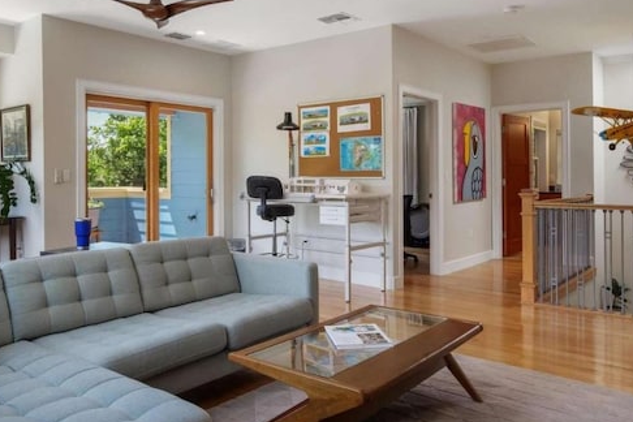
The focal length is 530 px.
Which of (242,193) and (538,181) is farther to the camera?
(538,181)

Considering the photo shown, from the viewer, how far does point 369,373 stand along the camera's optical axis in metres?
2.04

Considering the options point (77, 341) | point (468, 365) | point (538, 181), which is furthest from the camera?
point (538, 181)

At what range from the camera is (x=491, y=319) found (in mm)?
4426

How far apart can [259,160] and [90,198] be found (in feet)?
6.77

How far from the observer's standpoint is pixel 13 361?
2285 millimetres

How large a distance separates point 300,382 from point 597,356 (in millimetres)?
2438

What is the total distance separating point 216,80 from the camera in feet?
22.2

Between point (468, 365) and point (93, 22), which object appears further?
point (93, 22)

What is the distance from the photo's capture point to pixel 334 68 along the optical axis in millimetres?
5972

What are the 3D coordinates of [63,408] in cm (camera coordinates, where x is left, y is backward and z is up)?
(85, -179, -66)

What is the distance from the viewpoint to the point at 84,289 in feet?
9.39

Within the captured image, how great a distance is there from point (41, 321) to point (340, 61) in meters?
4.28

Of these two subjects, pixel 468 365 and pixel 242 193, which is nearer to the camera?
pixel 468 365

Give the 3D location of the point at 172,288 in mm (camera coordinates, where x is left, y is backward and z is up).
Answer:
(880, -3261, -472)

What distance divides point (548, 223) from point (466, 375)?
8.64ft

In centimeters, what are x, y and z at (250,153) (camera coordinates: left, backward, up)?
(85, -682, 75)

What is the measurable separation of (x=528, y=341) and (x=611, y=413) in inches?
46.1

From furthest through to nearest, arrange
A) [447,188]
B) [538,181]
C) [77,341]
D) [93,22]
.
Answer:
[538,181]
[447,188]
[93,22]
[77,341]

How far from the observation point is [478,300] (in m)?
5.08

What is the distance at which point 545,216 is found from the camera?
523 centimetres

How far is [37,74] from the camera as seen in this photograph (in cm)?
509

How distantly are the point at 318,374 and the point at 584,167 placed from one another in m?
5.86
